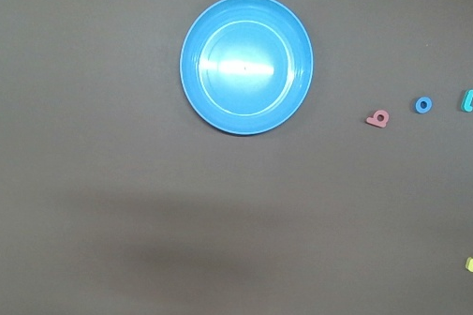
The estimated width of the blue plate is 20 cm.
